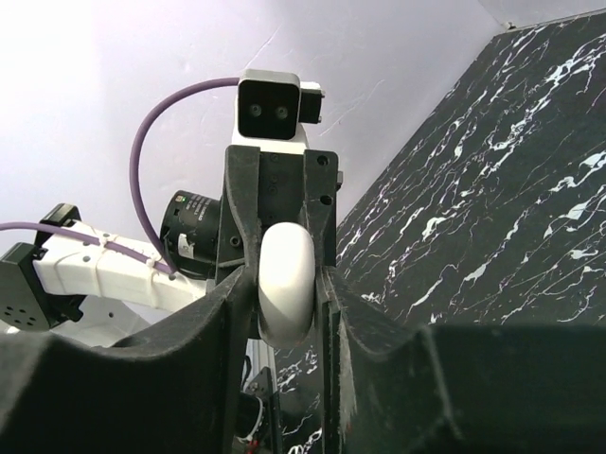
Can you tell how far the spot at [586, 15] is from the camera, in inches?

Looks like 20 in.

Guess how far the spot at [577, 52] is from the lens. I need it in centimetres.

I'd say 47 cm.

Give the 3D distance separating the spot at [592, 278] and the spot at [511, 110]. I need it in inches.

Just about 12 in.

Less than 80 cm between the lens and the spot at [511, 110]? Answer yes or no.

yes

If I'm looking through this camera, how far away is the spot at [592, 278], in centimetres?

Roughly 30 cm.

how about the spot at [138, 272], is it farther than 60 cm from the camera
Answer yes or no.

no

